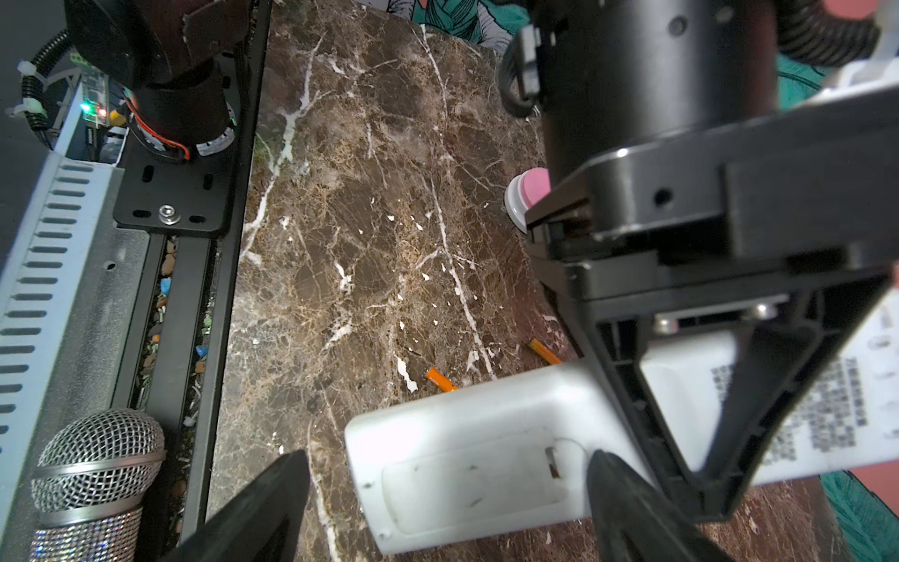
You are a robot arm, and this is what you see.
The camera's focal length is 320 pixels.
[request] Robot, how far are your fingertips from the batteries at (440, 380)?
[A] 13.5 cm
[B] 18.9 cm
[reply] [B] 18.9 cm
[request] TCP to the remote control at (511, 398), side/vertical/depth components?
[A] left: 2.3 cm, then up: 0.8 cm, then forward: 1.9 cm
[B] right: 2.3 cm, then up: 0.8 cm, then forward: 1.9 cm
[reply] [B] right: 2.3 cm, then up: 0.8 cm, then forward: 1.9 cm
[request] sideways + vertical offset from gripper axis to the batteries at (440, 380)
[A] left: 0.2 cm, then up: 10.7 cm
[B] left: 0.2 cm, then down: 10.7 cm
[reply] [B] left: 0.2 cm, then down: 10.7 cm
